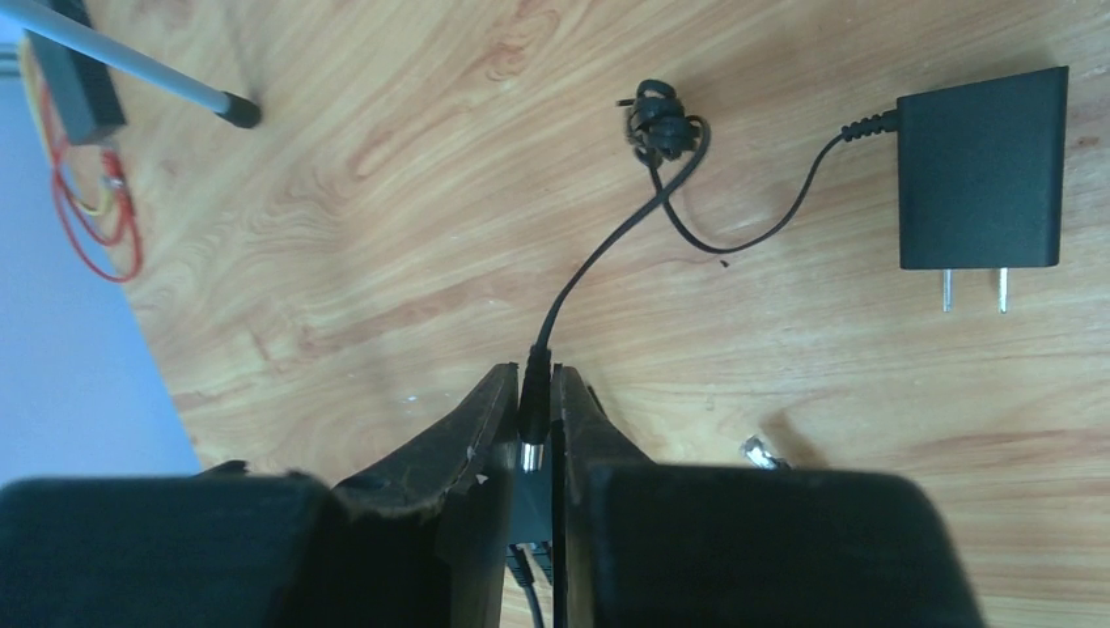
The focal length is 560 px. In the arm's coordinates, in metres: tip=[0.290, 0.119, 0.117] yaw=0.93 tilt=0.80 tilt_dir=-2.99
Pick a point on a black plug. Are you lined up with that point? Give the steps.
Black plug: at (981, 131)
Going straight down, the gripper lands at: (691, 282)
Offset right in the image ≈ 0.085 m
Offset up in the image ≈ 0.061 m
Image right, in the arm's axes = (cos(yaw), sin(yaw)) = (cos(0.93), sin(0.93)) = (0.598, 0.802)
Image up, in the arm's axes = (-sin(yaw), cos(yaw)) = (-0.802, 0.598)
Move = offset right × image right + offset up × image up = 0.085 × (0.598, 0.802) + 0.061 × (-0.802, 0.598) = (0.002, 0.105) m
New position = tip + move = (0.290, 0.119) + (0.002, 0.105) = (0.292, 0.224) m
Distance to move = √(0.002² + 0.105²) = 0.105 m
Lined up (within 0.02 m)? 0.105 ≥ 0.02, so no
